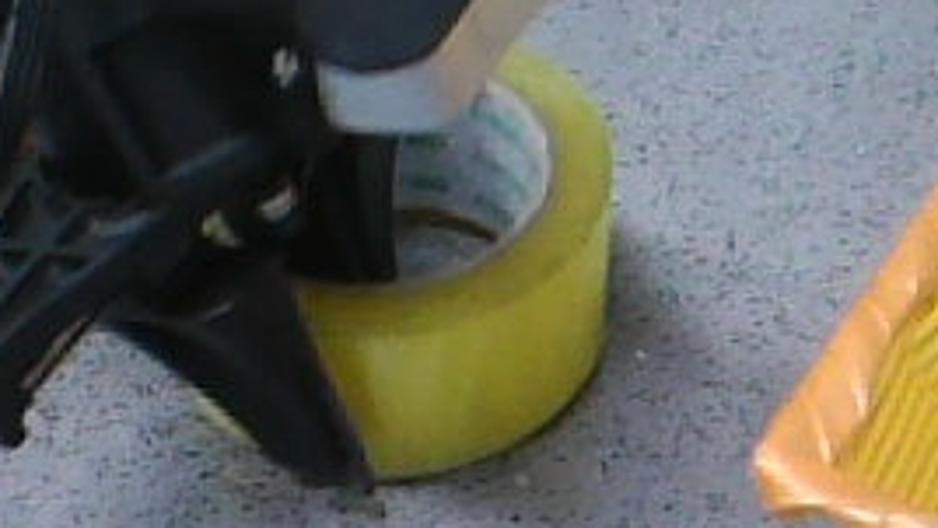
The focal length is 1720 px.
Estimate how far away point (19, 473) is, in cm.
42.0
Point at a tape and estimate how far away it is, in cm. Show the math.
Location: (456, 358)
Opposite edges: (341, 391), (610, 173)
Apparent size = √((610 - 341)² + (391 - 173)²) = 346 px
Physical size ≈ 8.3 cm
Distance = focal length · physical size / apparent size = 1720 · 8.3 / 346 = 41.3 cm
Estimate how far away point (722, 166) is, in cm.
47.0
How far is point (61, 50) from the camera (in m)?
0.302
